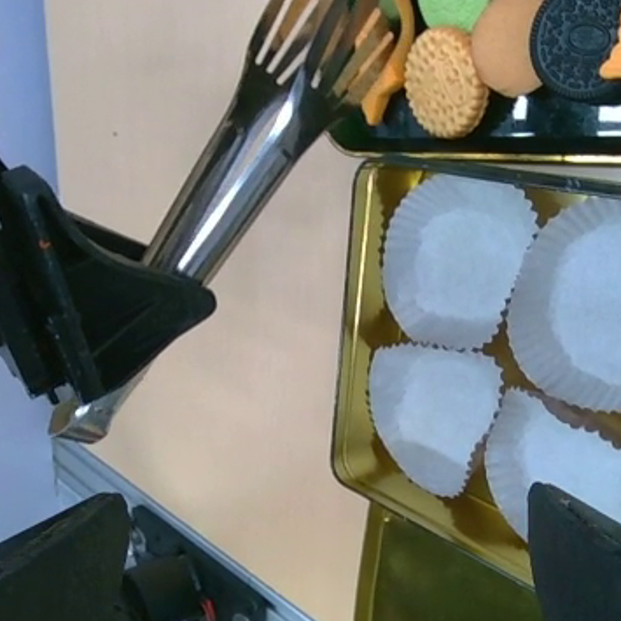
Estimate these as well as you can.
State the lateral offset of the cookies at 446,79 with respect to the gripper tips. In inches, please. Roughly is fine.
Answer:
Right by 2 in.
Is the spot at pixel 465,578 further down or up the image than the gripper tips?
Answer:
Down.
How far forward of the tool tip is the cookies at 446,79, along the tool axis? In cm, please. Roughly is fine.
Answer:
24 cm.
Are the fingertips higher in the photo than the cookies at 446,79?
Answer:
No.
